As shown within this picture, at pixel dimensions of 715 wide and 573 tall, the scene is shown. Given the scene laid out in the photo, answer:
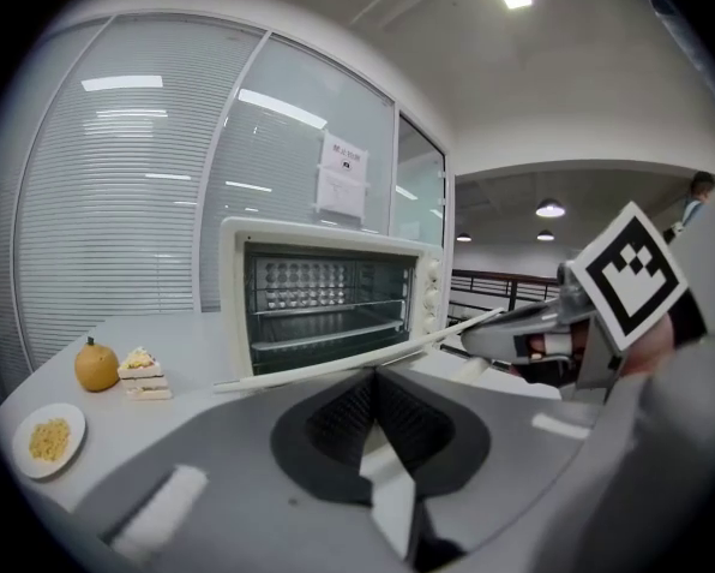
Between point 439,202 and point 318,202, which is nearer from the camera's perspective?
point 318,202

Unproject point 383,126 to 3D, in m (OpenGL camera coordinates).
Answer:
(0.175, 1.154, -1.031)

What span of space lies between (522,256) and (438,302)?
19.376ft

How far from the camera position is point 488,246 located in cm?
478.3

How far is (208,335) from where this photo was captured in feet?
1.448

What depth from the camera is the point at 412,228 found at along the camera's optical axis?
1.505m

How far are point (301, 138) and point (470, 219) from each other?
5.853 metres

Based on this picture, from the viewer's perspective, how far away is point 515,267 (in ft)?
13.829

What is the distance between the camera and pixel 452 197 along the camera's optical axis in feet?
5.687

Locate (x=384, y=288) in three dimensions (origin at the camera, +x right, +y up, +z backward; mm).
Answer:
(68, -6, -453)

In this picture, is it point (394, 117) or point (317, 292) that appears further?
point (394, 117)

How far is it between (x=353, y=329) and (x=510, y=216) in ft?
19.958

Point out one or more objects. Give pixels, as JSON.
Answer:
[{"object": "bar", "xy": [431, 339]}]

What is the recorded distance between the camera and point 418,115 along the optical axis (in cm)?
123.0

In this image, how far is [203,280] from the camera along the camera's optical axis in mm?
620

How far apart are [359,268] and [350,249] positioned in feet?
0.866

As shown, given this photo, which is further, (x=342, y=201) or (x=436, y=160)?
(x=436, y=160)

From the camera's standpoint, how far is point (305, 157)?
781 mm
